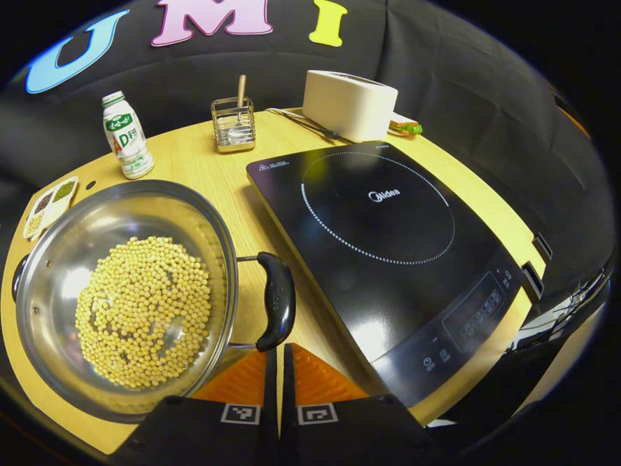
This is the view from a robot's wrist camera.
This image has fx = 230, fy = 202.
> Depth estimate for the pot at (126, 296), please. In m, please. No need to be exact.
Roughly 0.17 m
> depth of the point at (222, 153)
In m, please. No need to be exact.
Roughly 0.38 m
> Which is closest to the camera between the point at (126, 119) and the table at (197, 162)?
The point at (126, 119)
